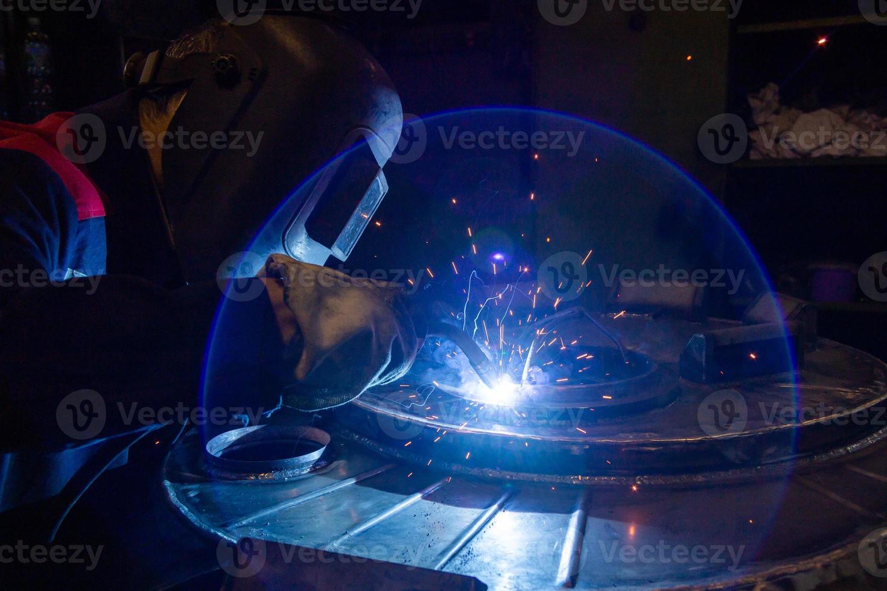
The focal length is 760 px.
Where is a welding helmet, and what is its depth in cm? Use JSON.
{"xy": [273, 141], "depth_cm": 86.6}
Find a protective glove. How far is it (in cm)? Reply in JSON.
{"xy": [341, 334], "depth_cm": 68.3}
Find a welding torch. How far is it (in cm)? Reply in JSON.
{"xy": [455, 337], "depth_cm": 81.2}
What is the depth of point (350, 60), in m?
0.896
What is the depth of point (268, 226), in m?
0.882
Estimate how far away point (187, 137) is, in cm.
87.4
